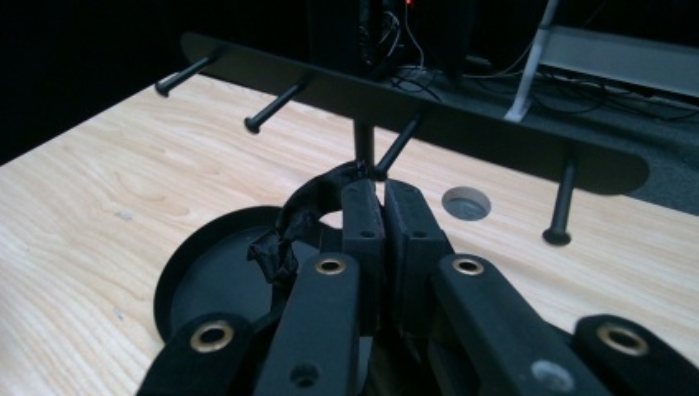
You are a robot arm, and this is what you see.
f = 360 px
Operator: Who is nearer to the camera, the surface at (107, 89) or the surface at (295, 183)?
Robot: surface at (295, 183)
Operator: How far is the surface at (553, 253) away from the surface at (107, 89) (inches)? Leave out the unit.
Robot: 49.8
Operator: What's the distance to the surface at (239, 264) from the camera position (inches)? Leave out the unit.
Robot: 13.1
